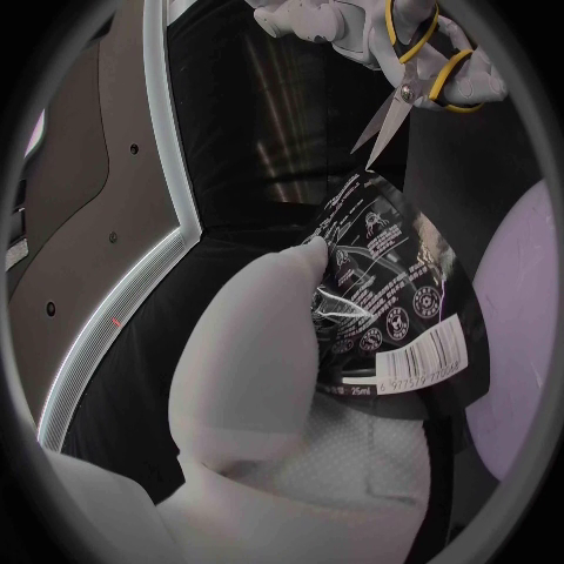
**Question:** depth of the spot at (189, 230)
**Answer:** 144.8 centimeters.

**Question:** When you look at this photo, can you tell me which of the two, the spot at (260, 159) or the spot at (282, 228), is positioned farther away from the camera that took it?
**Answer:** The spot at (282, 228).

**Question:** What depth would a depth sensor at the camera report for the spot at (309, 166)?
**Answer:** 99.6 centimeters.

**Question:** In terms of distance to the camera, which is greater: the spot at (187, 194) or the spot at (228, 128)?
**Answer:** The spot at (187, 194).

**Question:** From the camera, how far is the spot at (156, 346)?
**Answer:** 74.0 centimeters.

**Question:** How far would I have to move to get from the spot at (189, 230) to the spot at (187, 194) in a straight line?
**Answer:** 30.0 centimeters.

